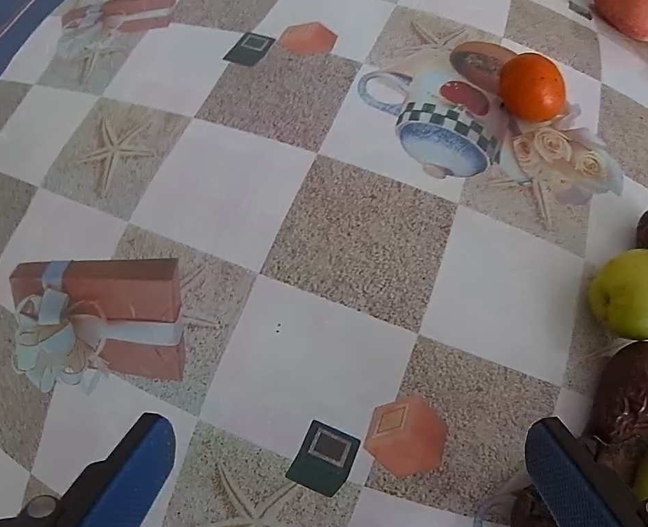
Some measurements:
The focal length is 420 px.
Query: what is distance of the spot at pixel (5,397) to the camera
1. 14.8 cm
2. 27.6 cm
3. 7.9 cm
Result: 1. 14.8 cm
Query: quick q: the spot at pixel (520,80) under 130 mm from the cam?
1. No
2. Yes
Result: 1. No
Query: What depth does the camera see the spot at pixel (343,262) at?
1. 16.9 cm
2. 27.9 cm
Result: 1. 16.9 cm
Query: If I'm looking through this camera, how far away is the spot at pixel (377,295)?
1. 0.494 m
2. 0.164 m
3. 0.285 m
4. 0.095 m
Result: 2. 0.164 m
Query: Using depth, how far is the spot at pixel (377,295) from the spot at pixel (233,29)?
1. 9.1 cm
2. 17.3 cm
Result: 2. 17.3 cm
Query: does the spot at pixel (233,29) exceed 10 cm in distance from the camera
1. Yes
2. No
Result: 1. Yes
